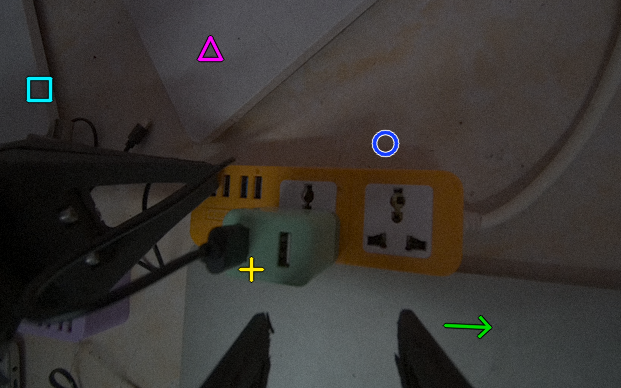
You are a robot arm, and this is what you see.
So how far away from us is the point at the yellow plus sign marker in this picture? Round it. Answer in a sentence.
The camera sees the point at the yellow plus sign marker at a depth of 10 centimeters.

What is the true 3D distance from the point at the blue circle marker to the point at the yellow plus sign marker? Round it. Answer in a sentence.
The estimated distance from the point at the yellow plus sign marker to the point at the blue circle marker is 11 centimeters.

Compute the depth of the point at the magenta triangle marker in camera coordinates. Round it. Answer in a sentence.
The estimated depth of the point at the magenta triangle marker from the camera is 20 centimeters.

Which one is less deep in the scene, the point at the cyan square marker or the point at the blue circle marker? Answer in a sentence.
In the comparison between the point at the cyan square marker and the point at the blue circle marker, the closer to the camera is the point at the blue circle marker.

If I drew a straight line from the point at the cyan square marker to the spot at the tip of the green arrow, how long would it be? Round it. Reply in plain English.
Straight-line distance, the point at the cyan square marker to the spot at the tip of the green arrow: 40 centimeters.

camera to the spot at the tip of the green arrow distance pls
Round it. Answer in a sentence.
The spot at the tip of the green arrow is at a depth of 13 centimeters.

